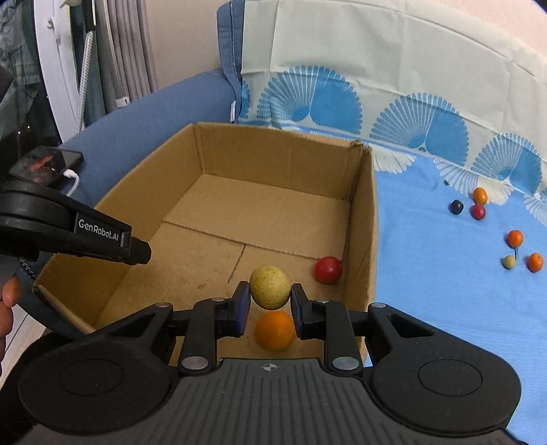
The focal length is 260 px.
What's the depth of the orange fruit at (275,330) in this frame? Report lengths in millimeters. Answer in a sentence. The depth of the orange fruit at (275,330) is 215 millimeters.
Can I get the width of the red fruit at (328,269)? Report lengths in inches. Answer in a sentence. The true width of the red fruit at (328,269) is 1.3 inches.
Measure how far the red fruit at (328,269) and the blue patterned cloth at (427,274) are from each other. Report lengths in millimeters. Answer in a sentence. The red fruit at (328,269) and the blue patterned cloth at (427,274) sit about 171 millimeters from each other.
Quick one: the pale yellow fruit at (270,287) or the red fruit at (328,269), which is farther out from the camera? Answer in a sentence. Checking the red fruit at (328,269) against the pale yellow fruit at (270,287), the farther from the camera turns out to be the red fruit.
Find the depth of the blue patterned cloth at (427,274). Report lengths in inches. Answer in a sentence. The range from the camera to the blue patterned cloth at (427,274) is 12.6 inches.
